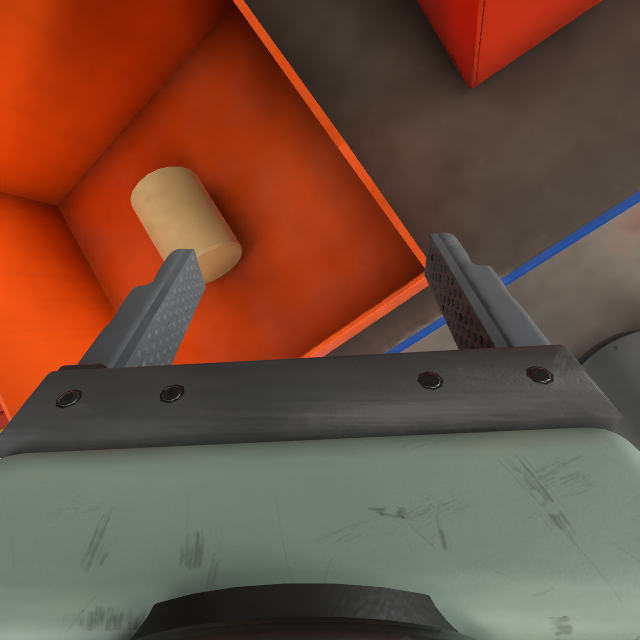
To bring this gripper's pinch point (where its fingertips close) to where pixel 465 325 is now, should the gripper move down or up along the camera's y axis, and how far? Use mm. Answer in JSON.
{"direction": "down", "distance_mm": 27}

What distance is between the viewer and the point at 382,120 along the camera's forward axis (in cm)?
28.8

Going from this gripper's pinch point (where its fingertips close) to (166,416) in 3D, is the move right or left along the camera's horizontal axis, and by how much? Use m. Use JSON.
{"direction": "left", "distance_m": 0.025}

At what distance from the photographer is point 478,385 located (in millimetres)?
70

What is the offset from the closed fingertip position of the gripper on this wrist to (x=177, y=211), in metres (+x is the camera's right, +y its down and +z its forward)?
(-0.105, -0.057, 0.121)

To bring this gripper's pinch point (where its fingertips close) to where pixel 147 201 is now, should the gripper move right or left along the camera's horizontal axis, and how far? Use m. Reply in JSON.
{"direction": "left", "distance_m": 0.130}

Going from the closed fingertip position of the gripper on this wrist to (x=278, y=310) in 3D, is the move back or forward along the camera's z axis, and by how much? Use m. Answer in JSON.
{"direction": "forward", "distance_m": 0.159}

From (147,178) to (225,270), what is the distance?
9.2cm

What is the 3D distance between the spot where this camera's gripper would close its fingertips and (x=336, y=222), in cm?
14.9

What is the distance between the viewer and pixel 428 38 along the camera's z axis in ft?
0.902

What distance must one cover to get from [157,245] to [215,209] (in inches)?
2.13

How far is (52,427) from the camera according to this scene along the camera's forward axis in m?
0.068

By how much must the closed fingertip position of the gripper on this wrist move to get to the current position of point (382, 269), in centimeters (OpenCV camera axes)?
(5.2, -1.4, 12.7)

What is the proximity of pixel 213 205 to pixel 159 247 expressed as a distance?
0.181ft

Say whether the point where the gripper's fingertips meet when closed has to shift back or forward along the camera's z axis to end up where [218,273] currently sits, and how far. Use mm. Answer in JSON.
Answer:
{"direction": "forward", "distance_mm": 163}

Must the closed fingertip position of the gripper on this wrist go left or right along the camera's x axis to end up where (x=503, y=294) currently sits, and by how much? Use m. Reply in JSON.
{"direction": "right", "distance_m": 0.060}

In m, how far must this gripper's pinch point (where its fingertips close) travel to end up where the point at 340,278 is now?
0.141

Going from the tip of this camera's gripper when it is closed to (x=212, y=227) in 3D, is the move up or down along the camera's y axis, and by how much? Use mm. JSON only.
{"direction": "up", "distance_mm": 46}

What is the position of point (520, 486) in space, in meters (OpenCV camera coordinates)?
(0.029, 0.024, 0.053)

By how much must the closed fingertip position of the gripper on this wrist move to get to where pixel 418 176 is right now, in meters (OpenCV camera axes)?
(0.078, -0.083, 0.119)
